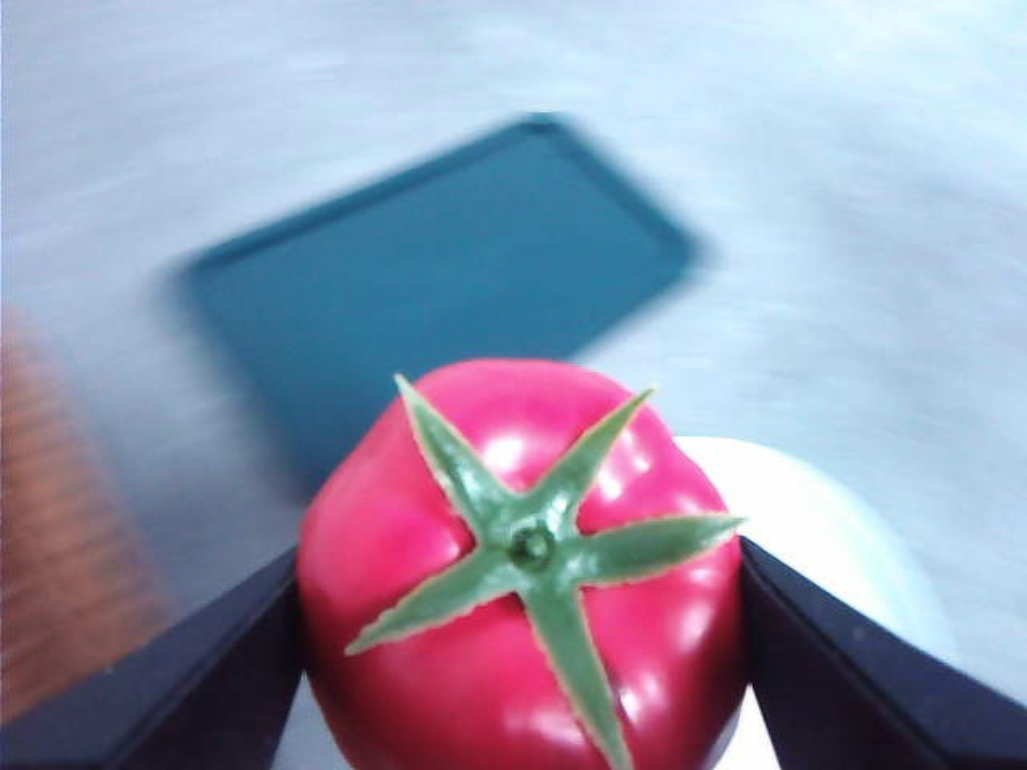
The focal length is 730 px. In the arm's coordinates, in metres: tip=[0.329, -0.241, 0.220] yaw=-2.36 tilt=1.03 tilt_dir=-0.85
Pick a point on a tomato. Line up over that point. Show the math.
Tomato: pixel (522, 644)
Where the gripper would land: (531, 560)
Error right in the image ~ -0.003 m
Error up in the image ~ -0.018 m
Image right, in the arm's axes = (cos(yaw), sin(yaw)) = (cos(-2.36), sin(-2.36)) = (-0.710, -0.704)
Image up, in the arm's axes = (-sin(yaw), cos(yaw)) = (0.704, -0.710)
Move = error right * image right + error up * image up = -0.003 * (-0.710, -0.704) + (-0.018) * (0.704, -0.710) = (-0.011, 0.015) m
Goal = tip + move = (0.329, -0.241) + (-0.011, 0.015) = (0.318, -0.226) m
Length of the move = sqrt((-0.011)**2 + 0.015**2) = 0.019 m
Lined up before the move (within 0.02 m)? 0.019 < 0.02, so yes
